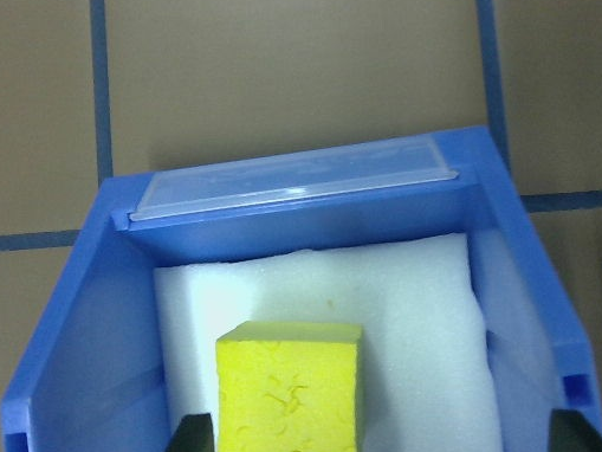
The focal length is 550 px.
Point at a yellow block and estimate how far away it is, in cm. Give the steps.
Pixel: (292, 399)
Edge pixels: (218, 404), (357, 405)
Apparent size = sqrt((357 - 218)**2 + (405 - 404)**2) = 139 px
Real size ~ 5.8 cm
Depth = focal length * real size / apparent size = 550 * 5.8 / 139 = 22.9 cm
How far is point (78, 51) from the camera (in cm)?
34.2
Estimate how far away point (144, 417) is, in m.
0.27
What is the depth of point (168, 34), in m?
0.34
